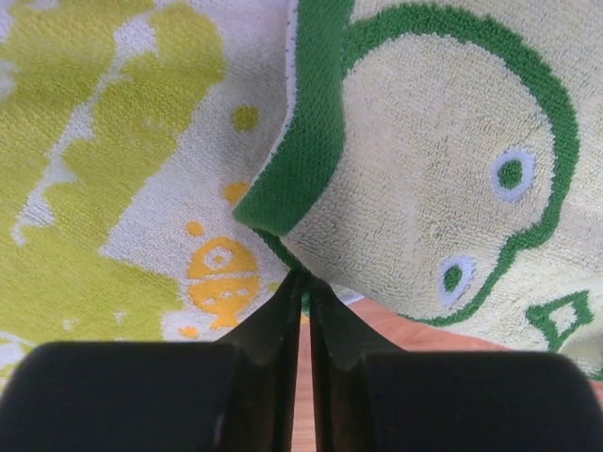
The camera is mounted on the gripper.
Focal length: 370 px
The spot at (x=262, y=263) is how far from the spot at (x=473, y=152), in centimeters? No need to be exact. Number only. 9
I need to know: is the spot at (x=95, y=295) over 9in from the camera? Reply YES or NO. NO
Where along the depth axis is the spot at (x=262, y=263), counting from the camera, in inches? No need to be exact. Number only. 6
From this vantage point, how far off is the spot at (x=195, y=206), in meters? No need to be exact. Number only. 0.13
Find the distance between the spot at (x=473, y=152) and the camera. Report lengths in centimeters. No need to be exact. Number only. 13
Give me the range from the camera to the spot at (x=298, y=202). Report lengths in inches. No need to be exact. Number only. 5
